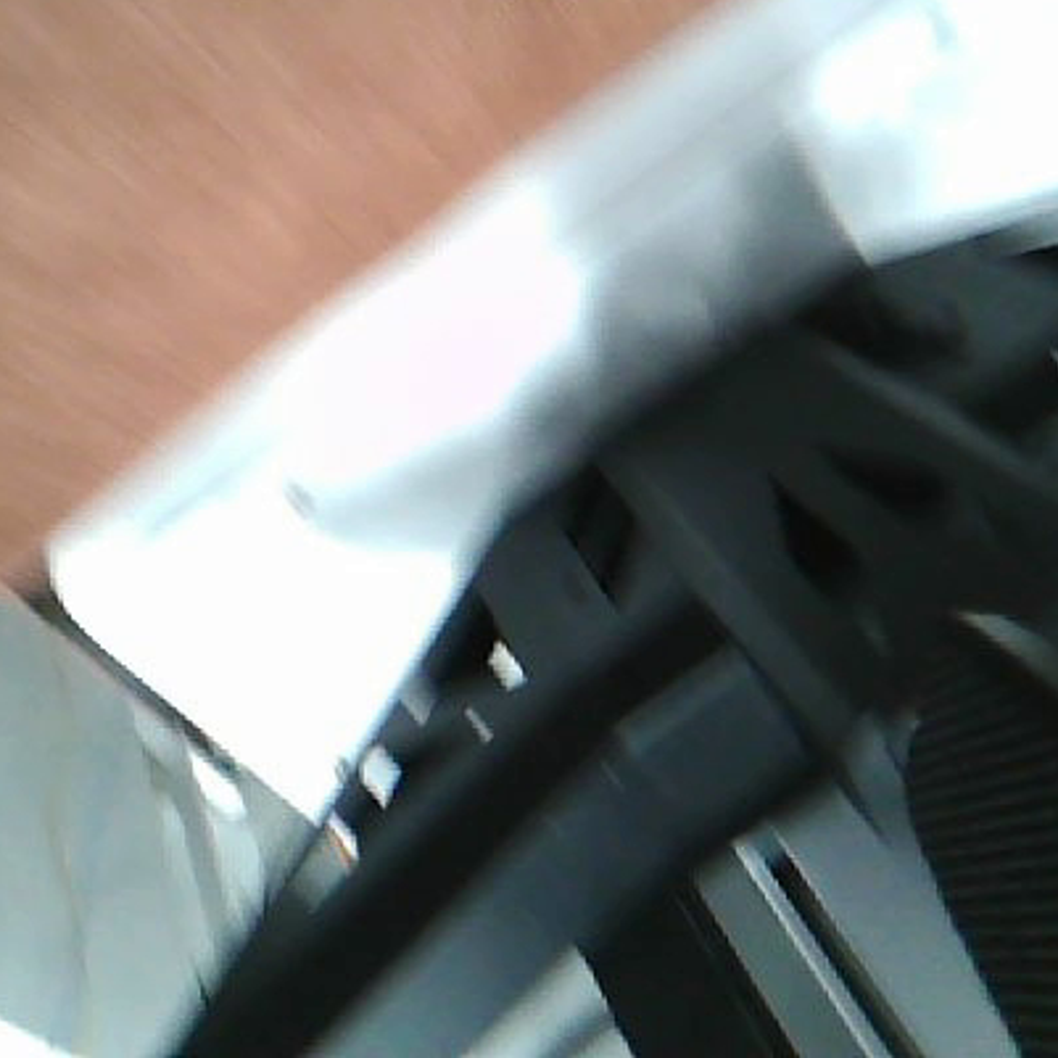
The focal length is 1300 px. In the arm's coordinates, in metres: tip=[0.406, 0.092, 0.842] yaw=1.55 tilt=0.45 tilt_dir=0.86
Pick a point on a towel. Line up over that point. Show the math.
Towel: pixel (133, 106)
Where the gripper would land: (205, 189)
Error right in the picture ≈ -0.009 m
Error up in the picture ≈ 0.015 m
Picture right, in the arm's axes = (cos(yaw), sin(yaw)) = (cos(1.55), sin(1.55)) = (0.021, 1.000)
Picture up, in the arm's axes = (-sin(yaw), cos(yaw)) = (-1.000, 0.021)
Move = error right × picture right + error up × picture up = -0.009 × (0.021, 1.000) + 0.015 × (-1.000, 0.021) = (-0.015, -0.009) m
New position = tip + move = (0.406, 0.092) + (-0.015, -0.009) = (0.391, 0.083) m
Distance to move = √((-0.015)² + (-0.009)²) = 0.017 m
Already lined up (within 0.02 m)? 0.017 < 0.02, so yes
